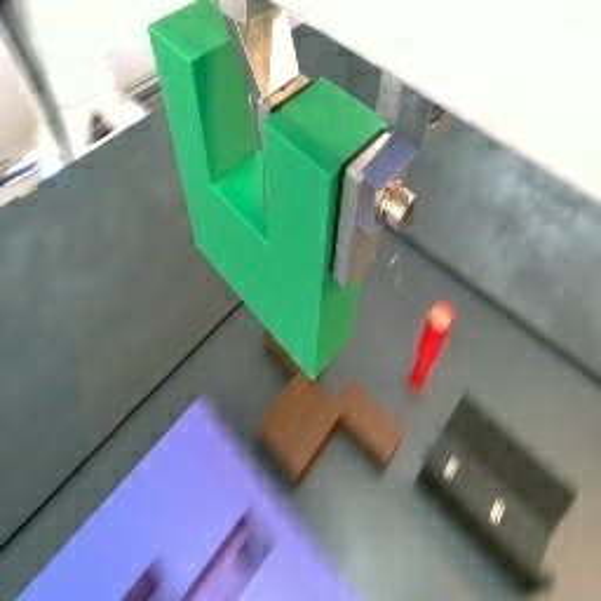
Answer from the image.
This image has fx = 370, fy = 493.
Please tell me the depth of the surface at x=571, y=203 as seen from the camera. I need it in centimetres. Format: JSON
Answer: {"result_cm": 45.7}
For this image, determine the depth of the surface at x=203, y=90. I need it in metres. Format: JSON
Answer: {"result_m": 0.158}
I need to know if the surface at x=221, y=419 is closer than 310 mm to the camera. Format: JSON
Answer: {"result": false}
